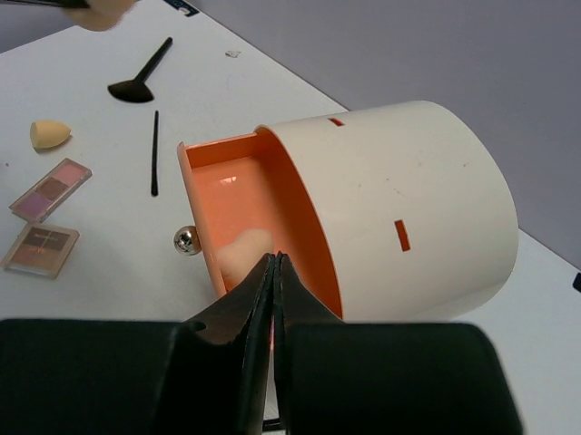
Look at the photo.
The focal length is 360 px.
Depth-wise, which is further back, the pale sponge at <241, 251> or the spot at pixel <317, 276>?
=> the spot at pixel <317, 276>
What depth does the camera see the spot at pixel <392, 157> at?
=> 27.3 centimetres
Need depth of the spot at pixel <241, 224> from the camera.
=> 31.3 centimetres
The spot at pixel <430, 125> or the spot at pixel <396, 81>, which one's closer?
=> the spot at pixel <430, 125>
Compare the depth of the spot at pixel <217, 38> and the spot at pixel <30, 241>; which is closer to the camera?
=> the spot at pixel <30, 241>
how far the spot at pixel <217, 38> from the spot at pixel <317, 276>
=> 64.6 centimetres
